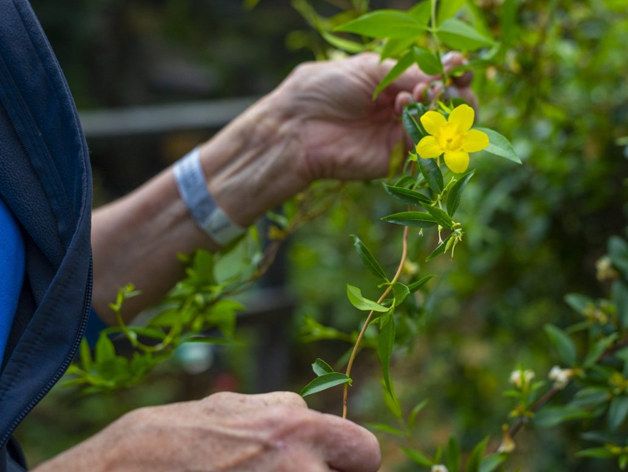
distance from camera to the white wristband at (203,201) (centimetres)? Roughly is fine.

76 cm

